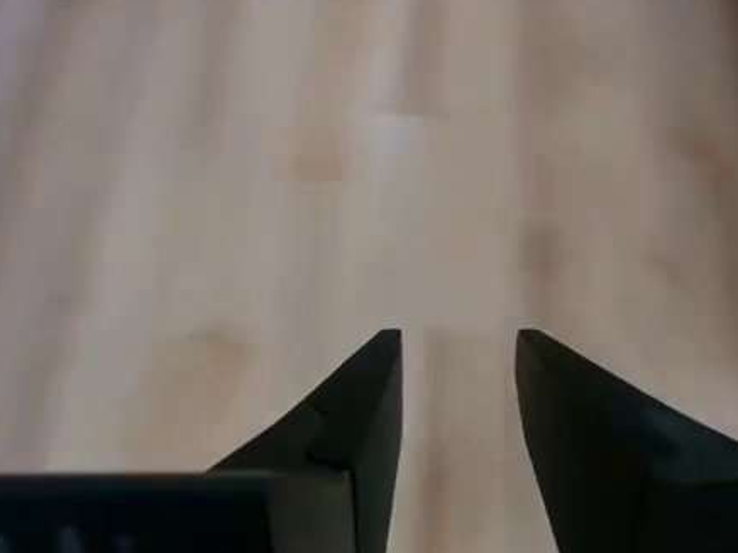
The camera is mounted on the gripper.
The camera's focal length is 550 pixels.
(1) depth of pixel (495, 71)
Round it.
Solution: The depth of pixel (495, 71) is 33 centimeters.
(2) If you stretched a string from pixel (53, 312) straight to pixel (127, 171), how long would it be? Round it.
Solution: The direct distance between pixel (53, 312) and pixel (127, 171) works out to 9 centimeters.
(3) Guess how far pixel (214, 262) is from the lens. Round it.
Solution: From the viewpoint of this photo, pixel (214, 262) is 30 centimeters away.
(4) Okay, pixel (127, 171) versus pixel (510, 465): which one's closer to the camera?
Solution: Weighing pixel (127, 171) against pixel (510, 465) for camera distance, the nearer is pixel (510, 465).
